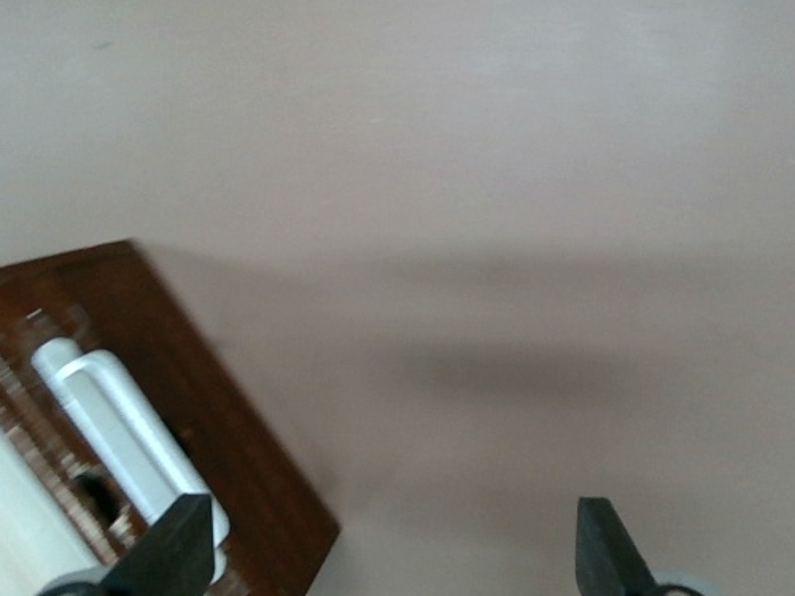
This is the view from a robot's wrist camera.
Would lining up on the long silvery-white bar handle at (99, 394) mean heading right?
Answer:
nope
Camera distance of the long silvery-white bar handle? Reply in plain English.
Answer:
From the viewpoint of this photo, the long silvery-white bar handle is 43.5 centimeters away.
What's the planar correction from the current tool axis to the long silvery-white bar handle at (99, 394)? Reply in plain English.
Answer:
To center the long silvery-white bar handle at (99, 394) on the tool axis, the gripper moves 22.6 centimeters to the left and 7.5 centimeters down.
